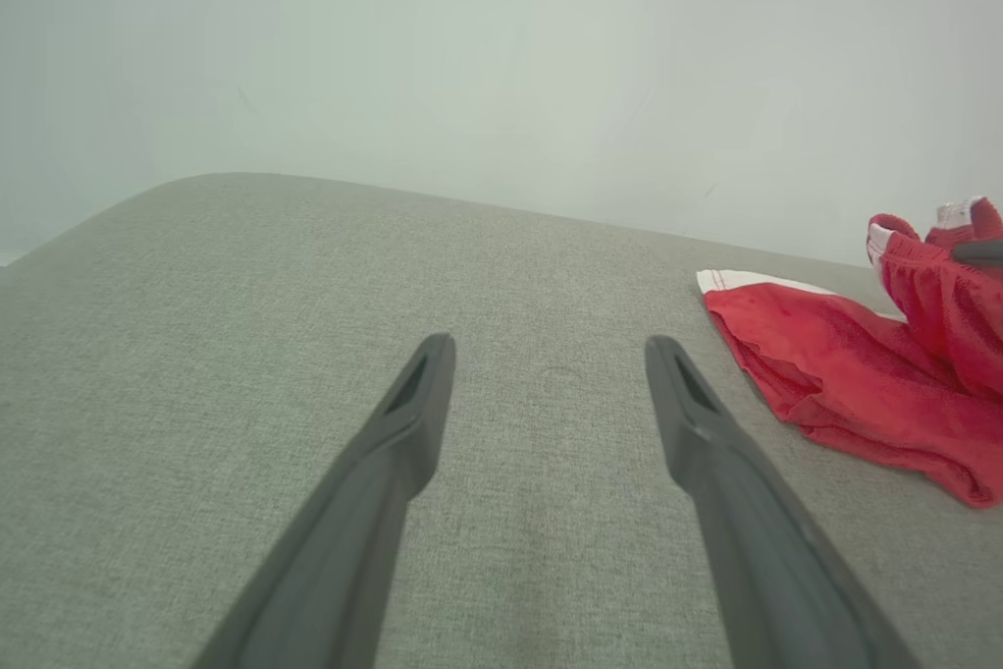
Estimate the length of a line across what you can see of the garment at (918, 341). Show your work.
True size ≈ 16.9 cm
Endpoints: (874, 218), (977, 507)
Apparent size = √((977 - 874)² + (507 - 218)²) = 307 px
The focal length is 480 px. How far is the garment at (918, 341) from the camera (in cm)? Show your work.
Depth = focal length · true size / apparent size = 480 · 16.9 / 307 = 26.4 cm
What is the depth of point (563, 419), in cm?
22.9
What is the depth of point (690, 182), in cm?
61.1
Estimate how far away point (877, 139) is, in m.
0.58
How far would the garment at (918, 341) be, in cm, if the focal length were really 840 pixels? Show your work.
Depth = focal length · true size / apparent size = 840 · 16.9 / 307 = 46.2 cm
